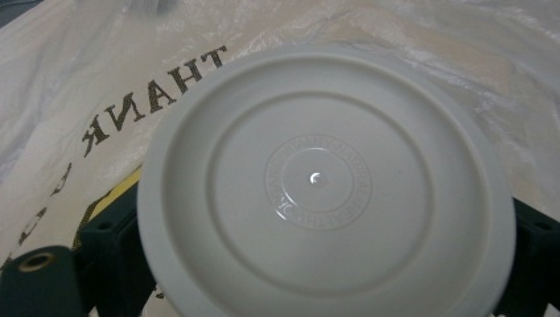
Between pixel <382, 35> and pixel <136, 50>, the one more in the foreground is pixel <136, 50>.
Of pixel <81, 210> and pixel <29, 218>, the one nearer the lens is pixel <29, 218>.
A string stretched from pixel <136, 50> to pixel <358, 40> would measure 14 cm.
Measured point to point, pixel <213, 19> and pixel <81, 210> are 13 cm apart.
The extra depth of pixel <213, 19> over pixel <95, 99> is 3 cm.
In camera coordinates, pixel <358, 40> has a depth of 19 cm.
